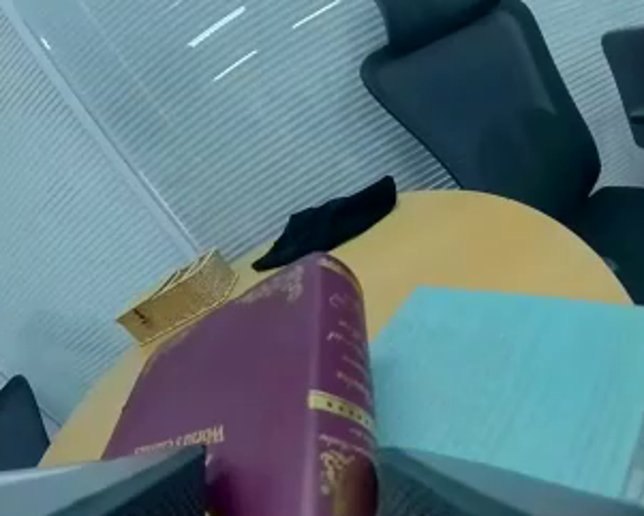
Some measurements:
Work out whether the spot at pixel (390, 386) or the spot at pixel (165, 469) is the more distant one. Looks like the spot at pixel (390, 386).
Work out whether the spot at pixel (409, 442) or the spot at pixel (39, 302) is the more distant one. Looks like the spot at pixel (39, 302).
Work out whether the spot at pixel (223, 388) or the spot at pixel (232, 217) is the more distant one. Looks like the spot at pixel (232, 217).
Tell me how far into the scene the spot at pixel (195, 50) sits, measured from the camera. Its depth is about 690 millimeters.
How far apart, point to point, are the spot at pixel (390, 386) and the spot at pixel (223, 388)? Just about 139 millimeters.
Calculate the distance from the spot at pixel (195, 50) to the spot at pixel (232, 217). 437 millimeters or so.
